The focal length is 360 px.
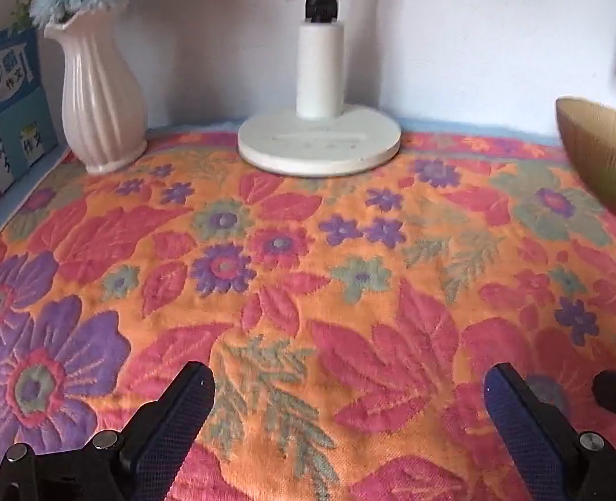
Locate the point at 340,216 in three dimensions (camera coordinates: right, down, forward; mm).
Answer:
(22, -23, 241)

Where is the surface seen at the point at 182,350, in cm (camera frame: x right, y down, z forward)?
(-6.2, 4.7, 16.1)

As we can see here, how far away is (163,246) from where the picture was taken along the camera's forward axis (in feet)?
0.728

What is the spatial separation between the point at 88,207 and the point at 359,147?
0.788 feet

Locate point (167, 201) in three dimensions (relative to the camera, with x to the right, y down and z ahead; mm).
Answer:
(-111, -39, 263)

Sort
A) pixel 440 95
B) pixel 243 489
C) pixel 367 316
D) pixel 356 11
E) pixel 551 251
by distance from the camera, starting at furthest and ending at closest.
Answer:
pixel 440 95 → pixel 356 11 → pixel 551 251 → pixel 367 316 → pixel 243 489

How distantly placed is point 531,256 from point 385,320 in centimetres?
12.1

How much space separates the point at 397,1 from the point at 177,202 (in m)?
0.330

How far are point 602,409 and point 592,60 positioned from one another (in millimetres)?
485

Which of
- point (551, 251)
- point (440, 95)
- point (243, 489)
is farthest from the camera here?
point (440, 95)

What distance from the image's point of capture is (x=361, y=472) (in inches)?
4.50

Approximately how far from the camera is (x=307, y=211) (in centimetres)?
24.8

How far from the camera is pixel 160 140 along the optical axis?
364 mm

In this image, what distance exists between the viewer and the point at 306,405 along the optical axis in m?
0.139

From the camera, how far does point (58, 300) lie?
18.3 centimetres

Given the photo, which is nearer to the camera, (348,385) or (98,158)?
(348,385)

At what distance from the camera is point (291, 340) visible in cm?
16.5

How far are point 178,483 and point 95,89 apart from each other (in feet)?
1.056

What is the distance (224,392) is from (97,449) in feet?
0.271

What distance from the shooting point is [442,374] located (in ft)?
0.476

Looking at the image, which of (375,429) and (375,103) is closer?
(375,429)

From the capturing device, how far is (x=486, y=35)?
1.129 ft

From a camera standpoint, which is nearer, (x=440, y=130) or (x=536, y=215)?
(x=536, y=215)
